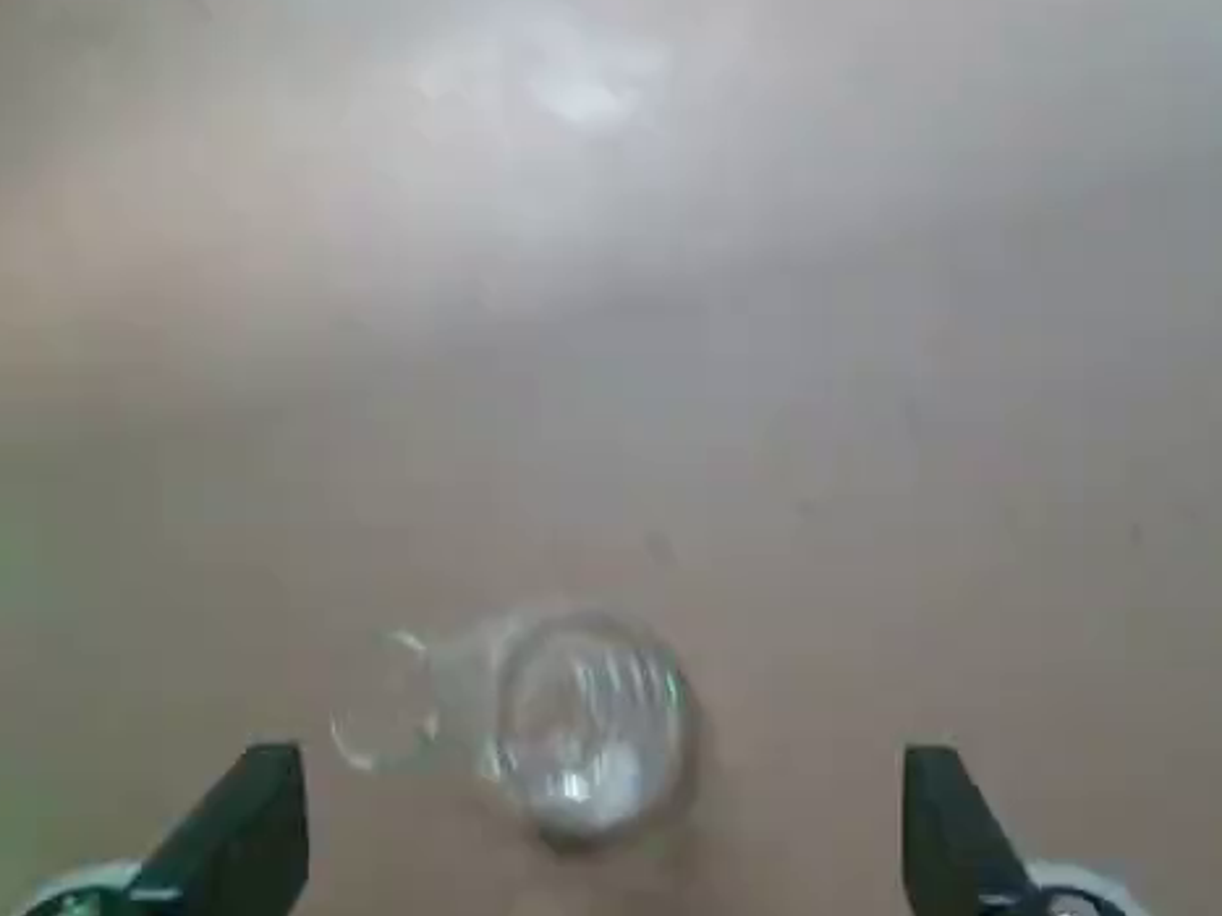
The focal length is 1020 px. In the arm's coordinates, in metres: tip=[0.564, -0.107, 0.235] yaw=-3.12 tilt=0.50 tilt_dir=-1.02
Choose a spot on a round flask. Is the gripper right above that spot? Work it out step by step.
Round flask: pixel (590, 726)
Going straight down, the gripper lands at: (822, 739)
Offset right in the picture ≈ -0.090 m
Offset up in the picture ≈ 0.006 m
Picture right, in the arm's axes = (cos(yaw), sin(yaw)) = (cos(-3.12), sin(-3.12)) = (-1.000, -0.022)
Picture up, in the arm's axes = (-sin(yaw), cos(yaw)) = (0.022, -1.000)
Move = offset right × picture right + offset up × picture up = -0.090 × (-1.000, -0.022) + 0.006 × (0.022, -1.000) = (0.090, -0.004) m
Goal = tip + move = (0.564, -0.107) + (0.090, -0.004) = (0.654, -0.111) m
Distance to move = √(0.090² + (-0.004)²) = 0.090 m
Lined up (within 0.02 m)? 0.090 ≥ 0.02, so no
